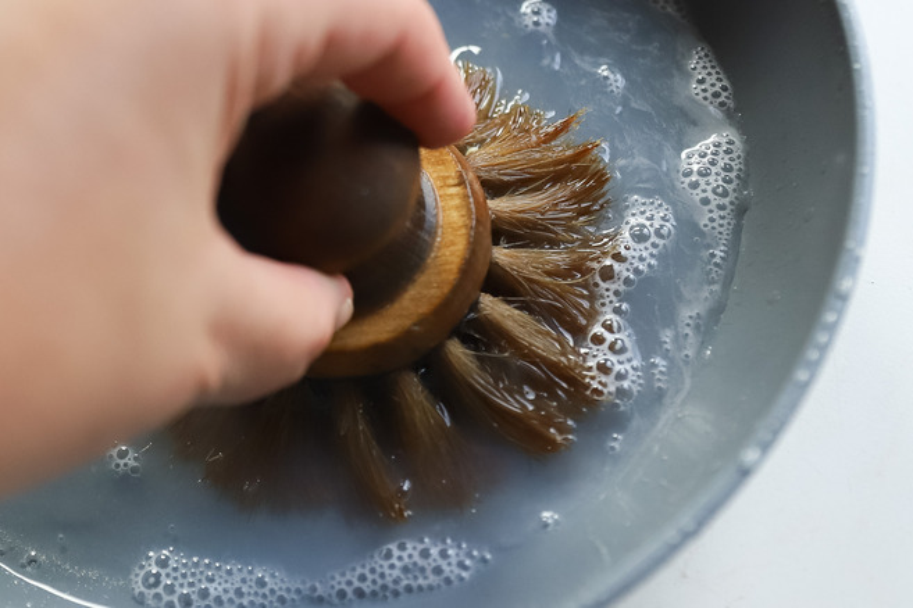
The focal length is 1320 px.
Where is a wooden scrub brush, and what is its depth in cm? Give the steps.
Pixel: (417, 301)
Opposite edges: (325, 501), (496, 81)
Apparent size = sqrt((496 - 325)^2 + (501 - 81)^2) = 453 px
Physical size ≈ 8.7 cm
Depth = focal length * physical size / apparent size = 1320 * 8.7 / 453 = 25.4 cm
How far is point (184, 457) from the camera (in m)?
0.257
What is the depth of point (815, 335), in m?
0.228
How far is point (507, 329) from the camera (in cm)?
25.3
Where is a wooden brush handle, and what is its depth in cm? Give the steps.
Pixel: (363, 221)
Opposite edges: (263, 110), (452, 329)
Apparent size = sqrt((452 - 263)^2 + (329 - 110)^2) = 289 px
Physical size ≈ 4.5 cm
Depth = focal length * physical size / apparent size = 1320 * 4.5 / 289 = 20.6 cm
